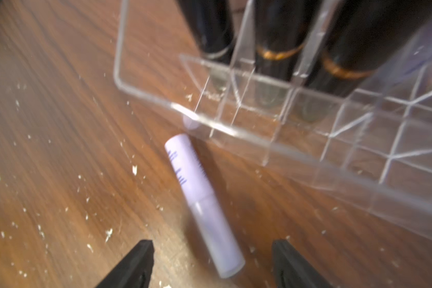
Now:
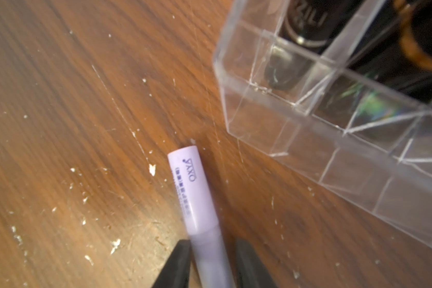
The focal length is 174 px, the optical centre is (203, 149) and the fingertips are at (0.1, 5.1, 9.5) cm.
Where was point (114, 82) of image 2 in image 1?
[107, 108]
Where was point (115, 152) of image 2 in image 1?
[108, 159]
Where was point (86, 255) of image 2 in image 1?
[88, 244]
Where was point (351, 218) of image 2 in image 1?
[296, 194]
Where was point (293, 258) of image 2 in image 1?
[248, 235]
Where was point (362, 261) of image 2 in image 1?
[310, 232]
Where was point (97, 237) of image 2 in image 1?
[96, 229]
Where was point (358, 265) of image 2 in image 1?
[306, 237]
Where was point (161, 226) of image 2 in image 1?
[141, 214]
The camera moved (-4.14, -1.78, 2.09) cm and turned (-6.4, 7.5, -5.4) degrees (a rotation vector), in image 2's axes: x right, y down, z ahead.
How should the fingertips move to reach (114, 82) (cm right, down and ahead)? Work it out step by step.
Match in image 1: (107, 108)
Lens distortion: small
With the camera's turn undone = (107, 108) rotated by (6.4, -7.5, 5.4) degrees = (76, 71)
Parallax in x = 76 - 114 = -38 px
Pixels from centre = 76 - 203 = -127 px
Depth = (focal length * move right - pixels from centre * move ahead) / parallax = (174 * (-4.14) - (-127) * 2.09) / (-38) = (-720.36 - (-265.43)) / (-38) = -454.93 / (-38) = 12.0 cm
Right of the camera ~ -6.2 cm
Down from the camera ~ -4.3 cm
From the fingertips = (right, down, depth) - fingertips = (-6.2, -4.3, 12.0) - (0.1, 5.1, 9.5) = (-6.3, -9.4, 2.5) cm
If I closed now, would that point be between the fingertips? no
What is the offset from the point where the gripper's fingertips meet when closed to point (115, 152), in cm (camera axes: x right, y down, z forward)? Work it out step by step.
Match in image 1: (108, 159)
Lens distortion: small
With the camera's turn undone = (108, 159) rotated by (6.4, -7.5, 5.4) degrees = (76, 129)
Parallax in x = 76 - 115 = -39 px
Pixels from centre = 76 - 203 = -127 px
Depth = (focal length * move right - pixels from centre * move ahead) / parallax = (174 * (-4.14) - (-127) * 2.09) / (-39) = (-720.36 - (-265.43)) / (-39) = -454.93 / (-39) = 11.7 cm
Right of the camera = (x - centre x) * depth / focal length = (115 - 203) * 11.7 / 174 = -5.9 cm
Down from the camera = (y - centre y) * depth / focal length = (152 - 149) * 11.7 / 174 = 0.2 cm
From the fingertips = (right, down, depth) - fingertips = (-5.9, 0.2, 11.7) - (0.1, 5.1, 9.5) = (-6.0, -4.9, 2.2) cm
If I closed now, would that point be between the fingertips? no
